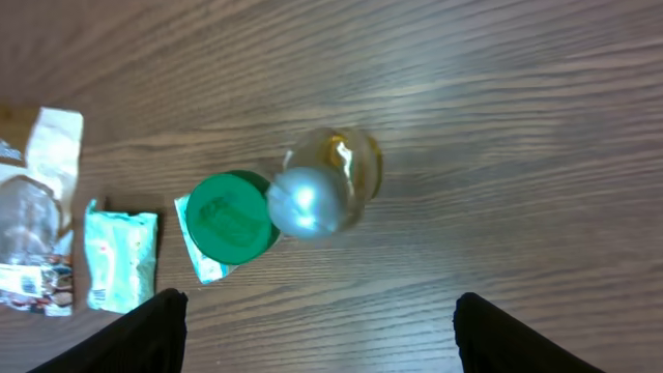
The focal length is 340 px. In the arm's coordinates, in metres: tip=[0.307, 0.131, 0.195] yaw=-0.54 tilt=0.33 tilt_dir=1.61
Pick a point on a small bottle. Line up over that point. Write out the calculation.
Small bottle: at (323, 192)
Spot straight below the gripper: (373, 191)
Offset right in the image ≈ -0.010 m
Offset up in the image ≈ 0.025 m
Image right, in the arm's axes = (cos(yaw), sin(yaw)) = (cos(-0.54), sin(-0.54)) = (0.858, -0.514)
Image up, in the arm's axes = (-sin(yaw), cos(yaw)) = (0.514, 0.858)
Move = offset right × image right + offset up × image up = -0.010 × (0.858, -0.514) + 0.025 × (0.514, 0.858) = (0.004, 0.027) m
Target = tip + move = (0.307, 0.131) + (0.004, 0.027) = (0.311, 0.158) m
Distance to move = √(0.004² + 0.027²) = 0.027 m
Already lined up (within 0.02 m)? 0.027 ≥ 0.02, so no
